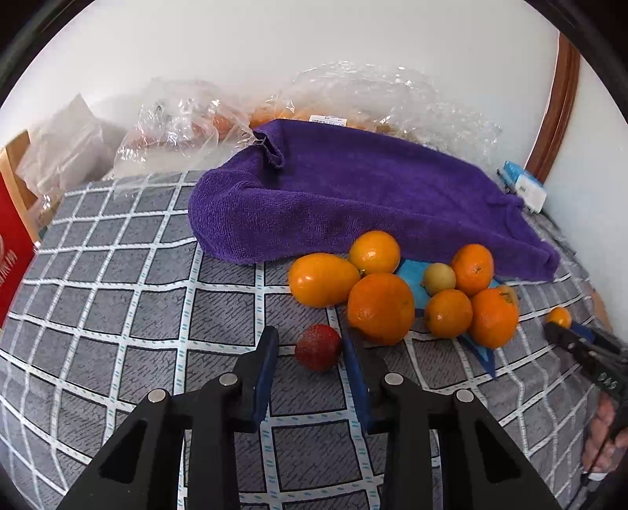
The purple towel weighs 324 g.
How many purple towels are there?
There is one purple towel.

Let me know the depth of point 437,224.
Approximately 15.6 cm.

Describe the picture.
Black gripper jaws reach over a table with a grey checked cloth, where orange fruits and a small red fruit lie in front of a purple towel, with clear bags behind.

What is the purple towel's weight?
The purple towel weighs 324 g.

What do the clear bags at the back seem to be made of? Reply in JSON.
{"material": "plastic"}

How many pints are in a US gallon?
There are 8 pints in a US gallon.

